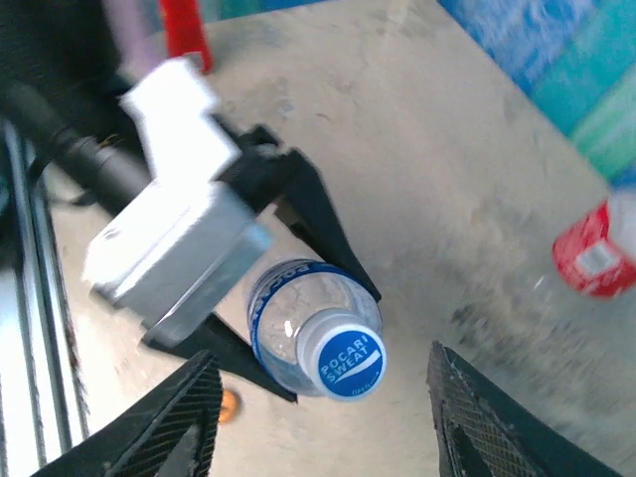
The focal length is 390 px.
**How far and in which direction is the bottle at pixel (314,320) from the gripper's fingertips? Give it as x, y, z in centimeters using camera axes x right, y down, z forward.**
-0.3, 0.1, 6.1

